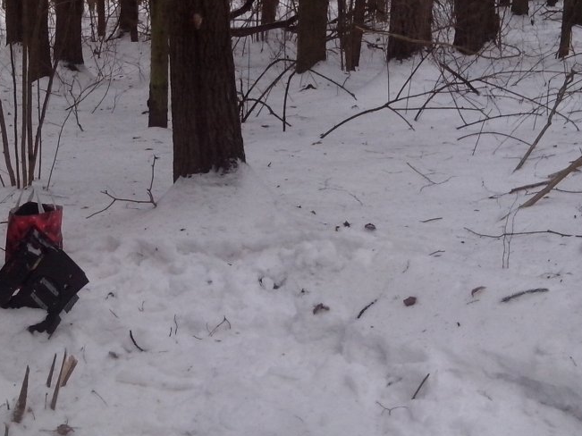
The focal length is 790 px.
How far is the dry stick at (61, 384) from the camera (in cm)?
338.6
